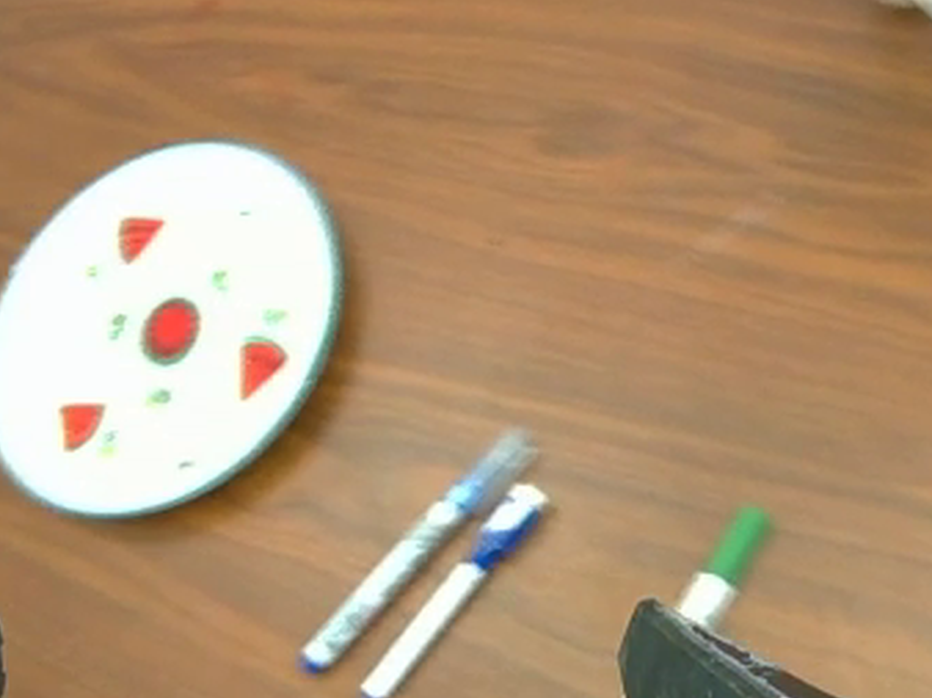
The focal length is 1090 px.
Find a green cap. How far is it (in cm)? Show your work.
Position in the image: (745, 533)
Endpoints: (720, 578), (759, 508)
Apparent size = sqrt((759 - 720)**2 + (578 - 508)**2) = 80 px
True size ~ 3.1 cm
Distance = focal length * true size / apparent size = 1090 * 3.1 / 80 = 42.2 cm
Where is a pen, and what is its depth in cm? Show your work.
Position in the image: (505, 459)
Endpoints: (304, 662), (528, 437)
Apparent size = sqrt((528 - 304)**2 + (662 - 437)**2) = 317 px
True size ~ 13.5 cm
Distance = focal length * true size / apparent size = 1090 * 13.5 / 317 = 46.4 cm
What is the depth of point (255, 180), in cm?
55.1
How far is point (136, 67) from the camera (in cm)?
64.2
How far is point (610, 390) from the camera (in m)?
0.45
